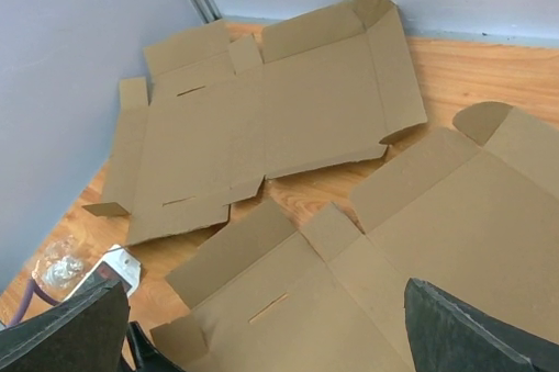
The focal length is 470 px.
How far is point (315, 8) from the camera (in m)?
0.845
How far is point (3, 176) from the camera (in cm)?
80.3
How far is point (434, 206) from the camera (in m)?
0.568
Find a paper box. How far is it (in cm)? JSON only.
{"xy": [245, 116], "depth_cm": 78.0}
